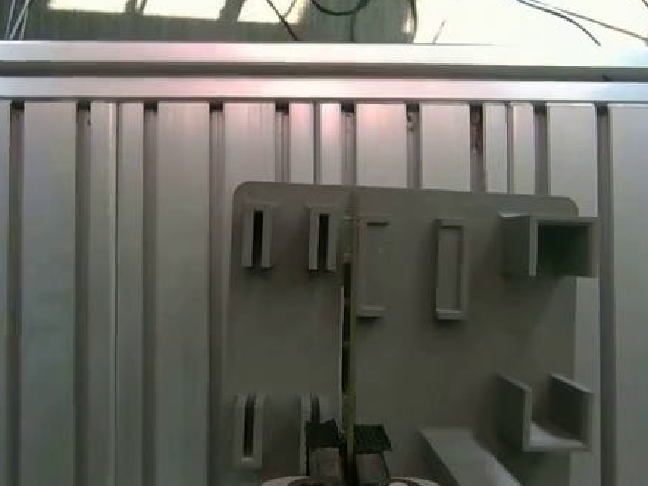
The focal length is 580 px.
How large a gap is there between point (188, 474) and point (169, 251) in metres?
0.133

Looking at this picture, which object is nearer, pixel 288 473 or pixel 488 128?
pixel 288 473

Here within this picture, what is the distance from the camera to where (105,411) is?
342 mm

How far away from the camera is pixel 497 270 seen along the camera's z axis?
1.148ft

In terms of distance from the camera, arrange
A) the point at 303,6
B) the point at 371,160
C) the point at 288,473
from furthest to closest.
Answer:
the point at 303,6 > the point at 371,160 > the point at 288,473

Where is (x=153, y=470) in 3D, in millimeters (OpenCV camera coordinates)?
(-101, 135, 344)

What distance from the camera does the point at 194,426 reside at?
1.133 ft

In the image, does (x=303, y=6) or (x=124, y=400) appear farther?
(x=303, y=6)

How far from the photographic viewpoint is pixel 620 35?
1231 millimetres

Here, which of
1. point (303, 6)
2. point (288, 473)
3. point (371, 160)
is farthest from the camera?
point (303, 6)

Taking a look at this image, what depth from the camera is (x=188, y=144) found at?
0.347 m

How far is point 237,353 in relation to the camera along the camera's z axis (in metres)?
0.341

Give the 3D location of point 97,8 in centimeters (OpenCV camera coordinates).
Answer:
(-46.4, -48.3, 116.1)

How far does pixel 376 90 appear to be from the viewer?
0.354 meters

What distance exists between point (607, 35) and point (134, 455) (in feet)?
4.165

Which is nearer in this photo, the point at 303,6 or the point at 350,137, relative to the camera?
the point at 350,137

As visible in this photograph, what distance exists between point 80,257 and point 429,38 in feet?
3.380

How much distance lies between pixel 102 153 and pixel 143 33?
93.6cm

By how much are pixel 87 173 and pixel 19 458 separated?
0.570 ft

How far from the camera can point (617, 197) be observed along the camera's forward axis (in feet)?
1.192

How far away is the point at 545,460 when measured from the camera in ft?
1.154

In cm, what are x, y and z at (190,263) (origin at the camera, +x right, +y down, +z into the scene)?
(-8.0, 1.2, 34.6)

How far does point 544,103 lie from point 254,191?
0.614 ft
